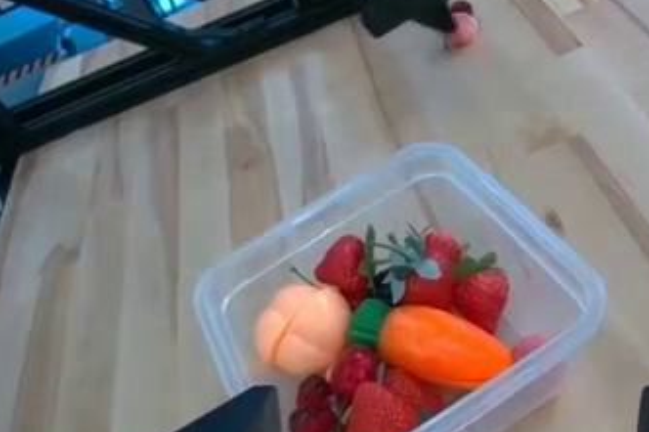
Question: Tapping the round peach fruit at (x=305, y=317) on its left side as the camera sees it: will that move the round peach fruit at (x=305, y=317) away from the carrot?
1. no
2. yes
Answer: 1.

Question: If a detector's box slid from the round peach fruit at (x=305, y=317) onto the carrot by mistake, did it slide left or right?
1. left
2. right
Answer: 2.

